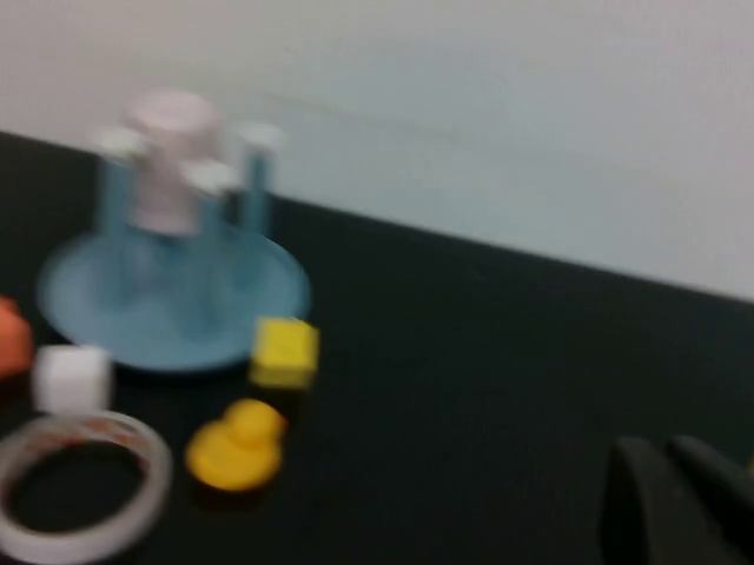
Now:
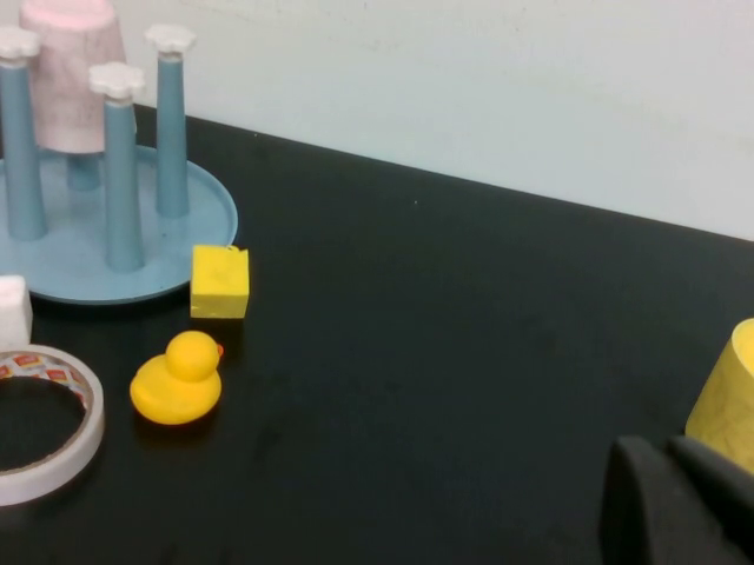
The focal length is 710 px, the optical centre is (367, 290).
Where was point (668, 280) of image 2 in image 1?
[725, 359]
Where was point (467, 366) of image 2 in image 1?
[521, 445]
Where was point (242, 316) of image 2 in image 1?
[303, 386]
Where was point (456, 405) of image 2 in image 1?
[510, 485]
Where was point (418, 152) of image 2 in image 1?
[474, 226]
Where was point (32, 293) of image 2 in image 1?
[115, 363]
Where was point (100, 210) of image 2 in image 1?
[175, 285]
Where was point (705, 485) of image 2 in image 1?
on the gripper
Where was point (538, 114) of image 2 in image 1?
[592, 193]
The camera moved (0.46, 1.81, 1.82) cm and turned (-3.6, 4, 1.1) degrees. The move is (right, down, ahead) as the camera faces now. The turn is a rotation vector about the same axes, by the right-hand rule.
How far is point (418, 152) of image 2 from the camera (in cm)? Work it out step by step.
Same point in image 1: (474, 226)
Lens distortion: small
Without the rotation = (474, 226) rotated by (3.6, -4, -1.1) degrees = (423, 180)
Shift in y = 180 - 152 = 28 px
Pixels from centre = 180 - 290 = -110 px
Depth = (focal length * move down - pixels from centre * move ahead) / shift = (710 * 1.81 - (-110) * 1.82) / 28 = (1285.1 - (-200.2)) / 28 = 1485.3 / 28 = 53.0 cm
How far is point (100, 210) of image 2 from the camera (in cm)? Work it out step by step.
Same point in image 1: (175, 285)
Lens distortion: small
Without the rotation = (175, 285) rotated by (3.6, -4, -1.1) degrees = (120, 244)
Shift in y = 244 - 210 = 34 px
Pixels from centre = 244 - 290 = -46 px
Depth = (focal length * move down - pixels from centre * move ahead) / shift = (710 * 1.81 - (-46) * 1.82) / 34 = (1285.1 - (-83.72)) / 34 = 1368.82 / 34 = 40.3 cm
